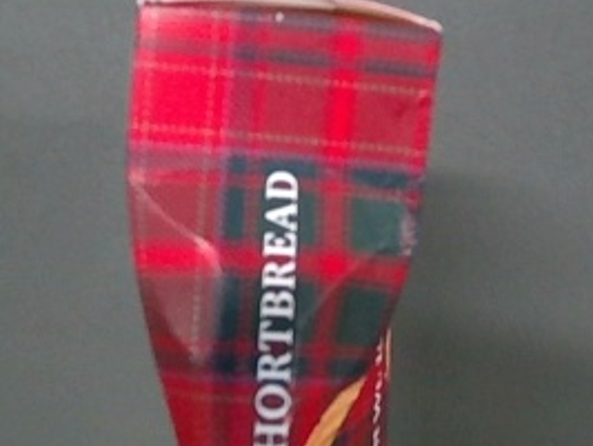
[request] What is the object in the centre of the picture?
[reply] A shortbread box
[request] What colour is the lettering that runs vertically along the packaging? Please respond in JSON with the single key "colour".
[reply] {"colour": "white"}
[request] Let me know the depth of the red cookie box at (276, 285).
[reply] 113 mm
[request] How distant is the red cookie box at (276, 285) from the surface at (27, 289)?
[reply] 257 mm
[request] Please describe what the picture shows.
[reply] The picture shows a dented, red tartan-patterned shortbread box standing upright against a plain grey background.
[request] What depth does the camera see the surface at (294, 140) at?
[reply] 114 mm
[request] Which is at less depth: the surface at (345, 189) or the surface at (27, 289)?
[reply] The surface at (345, 189)
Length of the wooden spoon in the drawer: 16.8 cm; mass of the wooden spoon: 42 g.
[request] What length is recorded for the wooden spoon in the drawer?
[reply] The recorded length of the wooden spoon is 16.8 cm.
